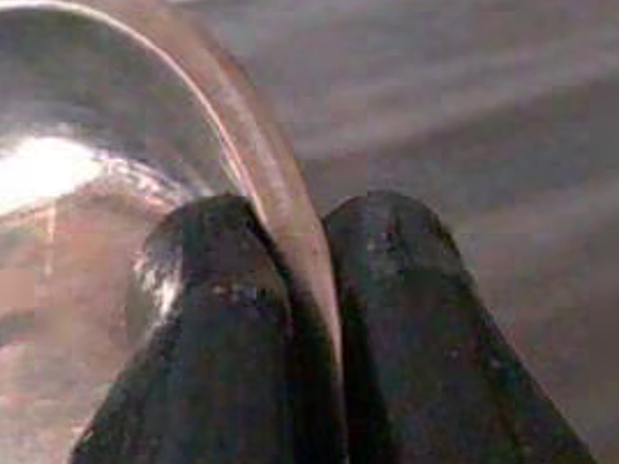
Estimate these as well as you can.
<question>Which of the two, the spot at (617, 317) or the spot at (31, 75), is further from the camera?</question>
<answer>spot at (617, 317)</answer>
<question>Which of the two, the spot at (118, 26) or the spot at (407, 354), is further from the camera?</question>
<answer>spot at (118, 26)</answer>
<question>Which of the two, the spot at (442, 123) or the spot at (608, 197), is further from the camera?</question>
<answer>spot at (442, 123)</answer>
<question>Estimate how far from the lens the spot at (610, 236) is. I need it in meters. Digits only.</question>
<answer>0.210</answer>
